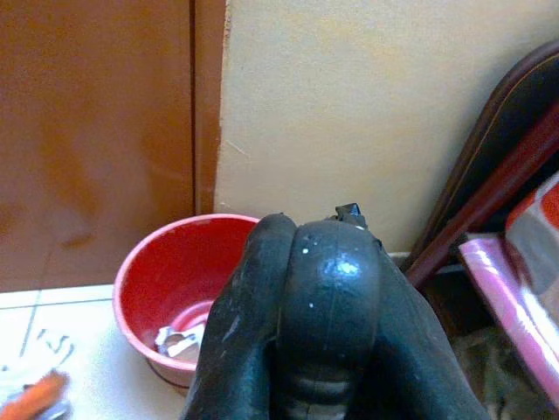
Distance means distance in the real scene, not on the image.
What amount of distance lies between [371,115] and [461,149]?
0.22 meters

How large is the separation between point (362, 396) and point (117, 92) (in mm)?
502

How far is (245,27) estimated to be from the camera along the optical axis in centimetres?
43.4

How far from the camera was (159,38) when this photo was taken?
0.43m

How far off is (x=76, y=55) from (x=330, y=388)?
492 millimetres

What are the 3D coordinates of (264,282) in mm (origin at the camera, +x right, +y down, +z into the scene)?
(-3, 14, 65)

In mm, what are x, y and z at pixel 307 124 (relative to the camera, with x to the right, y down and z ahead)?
(41, -126, 558)

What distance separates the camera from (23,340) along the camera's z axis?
703mm

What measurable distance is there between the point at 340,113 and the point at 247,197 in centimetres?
23.0

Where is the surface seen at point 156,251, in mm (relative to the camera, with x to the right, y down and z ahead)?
(-215, 80, 605)

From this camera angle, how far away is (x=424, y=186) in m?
0.73

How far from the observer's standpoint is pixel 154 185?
60.8 centimetres

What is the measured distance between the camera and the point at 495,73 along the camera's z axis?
551mm

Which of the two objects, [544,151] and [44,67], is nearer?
[44,67]

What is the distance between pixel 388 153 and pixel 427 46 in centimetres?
19.3

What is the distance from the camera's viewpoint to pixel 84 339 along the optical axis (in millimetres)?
721

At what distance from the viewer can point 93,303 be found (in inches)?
30.33

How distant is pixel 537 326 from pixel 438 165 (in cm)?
31.5

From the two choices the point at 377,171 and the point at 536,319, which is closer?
the point at 536,319

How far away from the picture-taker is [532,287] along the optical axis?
55.6cm

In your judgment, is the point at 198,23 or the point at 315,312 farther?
the point at 198,23

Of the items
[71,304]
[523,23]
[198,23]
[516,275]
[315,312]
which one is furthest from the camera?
[71,304]

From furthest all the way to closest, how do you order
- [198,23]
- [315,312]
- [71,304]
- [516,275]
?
1. [71,304]
2. [516,275]
3. [198,23]
4. [315,312]
